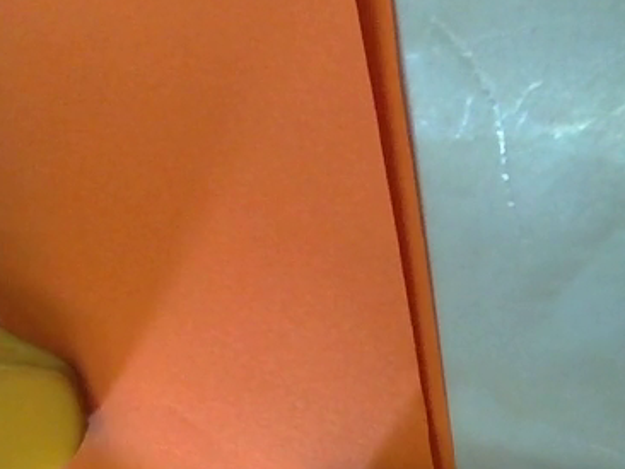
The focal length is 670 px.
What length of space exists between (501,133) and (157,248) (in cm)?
5.5

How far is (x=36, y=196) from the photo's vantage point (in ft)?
0.387

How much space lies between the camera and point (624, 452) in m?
0.063

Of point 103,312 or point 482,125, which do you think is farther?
point 103,312

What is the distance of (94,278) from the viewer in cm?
11.2

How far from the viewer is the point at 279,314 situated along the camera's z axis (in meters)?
0.087

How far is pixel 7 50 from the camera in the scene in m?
0.115

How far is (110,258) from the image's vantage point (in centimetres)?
10.8

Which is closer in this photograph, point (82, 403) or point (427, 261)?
point (427, 261)

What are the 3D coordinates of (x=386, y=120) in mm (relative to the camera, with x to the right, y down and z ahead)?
(8, -12, 73)

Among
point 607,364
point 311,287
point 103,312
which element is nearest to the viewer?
point 607,364

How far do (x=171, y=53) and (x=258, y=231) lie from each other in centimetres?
2.6

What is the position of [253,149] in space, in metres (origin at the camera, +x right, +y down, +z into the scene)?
(-0.007, -0.010, 0.085)

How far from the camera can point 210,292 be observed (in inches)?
3.73

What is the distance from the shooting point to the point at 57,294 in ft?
0.393

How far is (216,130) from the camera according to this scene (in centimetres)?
8.9

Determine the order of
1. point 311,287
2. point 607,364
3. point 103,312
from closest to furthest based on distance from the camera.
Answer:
point 607,364
point 311,287
point 103,312

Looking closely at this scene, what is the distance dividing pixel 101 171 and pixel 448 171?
0.058 meters

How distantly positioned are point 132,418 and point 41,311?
0.028 metres

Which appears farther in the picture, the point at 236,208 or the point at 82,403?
the point at 82,403

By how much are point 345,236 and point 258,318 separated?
1.9 cm

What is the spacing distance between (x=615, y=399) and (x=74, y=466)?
0.105 meters

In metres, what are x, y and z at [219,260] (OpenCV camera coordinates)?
(-0.013, 0.004, 0.092)
